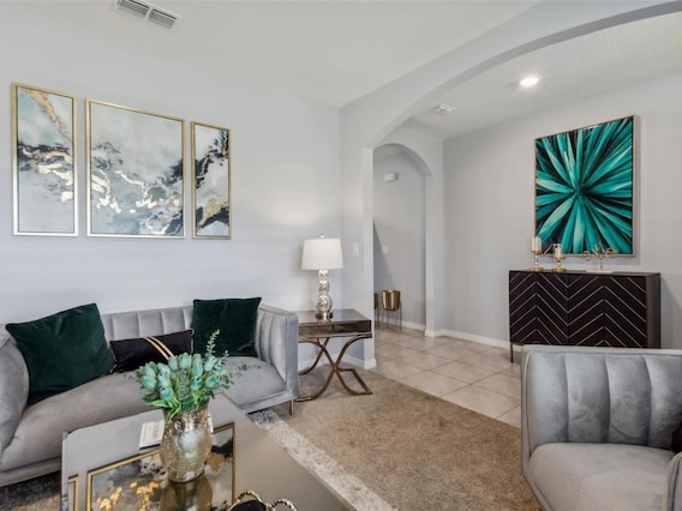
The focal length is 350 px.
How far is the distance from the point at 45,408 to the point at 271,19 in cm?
266

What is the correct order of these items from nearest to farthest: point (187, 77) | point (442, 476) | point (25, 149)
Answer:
point (442, 476)
point (25, 149)
point (187, 77)

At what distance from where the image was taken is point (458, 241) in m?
4.86

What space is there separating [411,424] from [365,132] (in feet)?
8.83

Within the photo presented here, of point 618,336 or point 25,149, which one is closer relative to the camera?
point 25,149

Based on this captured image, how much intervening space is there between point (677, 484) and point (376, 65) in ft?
10.2

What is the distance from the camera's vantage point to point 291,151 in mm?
3583

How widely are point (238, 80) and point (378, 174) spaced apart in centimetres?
312

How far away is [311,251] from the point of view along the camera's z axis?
317cm

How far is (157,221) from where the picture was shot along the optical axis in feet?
9.21

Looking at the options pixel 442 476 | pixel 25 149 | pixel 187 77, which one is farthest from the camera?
pixel 187 77

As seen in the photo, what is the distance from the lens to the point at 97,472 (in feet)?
4.15

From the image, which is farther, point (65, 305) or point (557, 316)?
point (557, 316)

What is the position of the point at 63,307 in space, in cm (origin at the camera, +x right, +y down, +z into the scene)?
(-190, 36, 242)

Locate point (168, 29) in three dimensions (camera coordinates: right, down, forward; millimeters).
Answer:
(-1227, -1614, 2519)

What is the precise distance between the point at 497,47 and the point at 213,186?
2451 millimetres

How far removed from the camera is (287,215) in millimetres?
3547

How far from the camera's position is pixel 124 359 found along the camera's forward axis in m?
2.24

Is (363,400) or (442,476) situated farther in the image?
(363,400)

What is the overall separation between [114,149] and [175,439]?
90.7 inches

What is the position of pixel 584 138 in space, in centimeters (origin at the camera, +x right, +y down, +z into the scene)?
(252, -121, 360)

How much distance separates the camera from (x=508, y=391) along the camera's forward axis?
9.92 ft

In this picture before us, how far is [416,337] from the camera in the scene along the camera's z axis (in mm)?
4954
